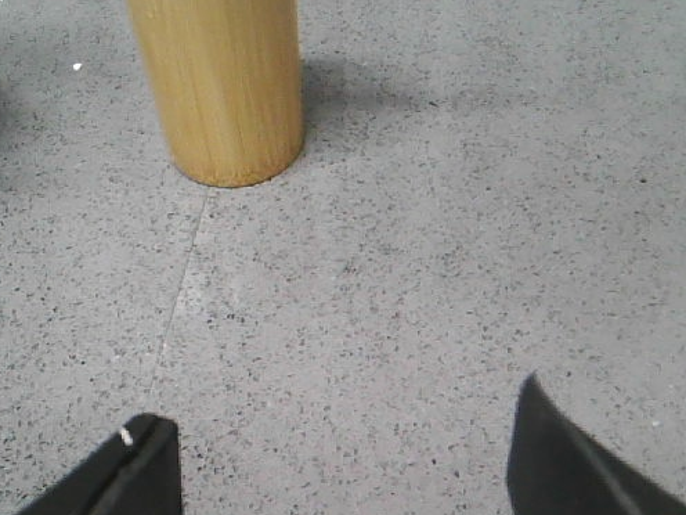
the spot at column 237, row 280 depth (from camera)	13.4 in
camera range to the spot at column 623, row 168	15.1 in
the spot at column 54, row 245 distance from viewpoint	14.1 in
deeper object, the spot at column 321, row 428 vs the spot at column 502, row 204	the spot at column 502, row 204
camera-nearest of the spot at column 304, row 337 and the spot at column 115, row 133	the spot at column 304, row 337
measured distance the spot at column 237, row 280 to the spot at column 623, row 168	8.7 in
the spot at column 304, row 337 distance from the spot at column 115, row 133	7.3 in
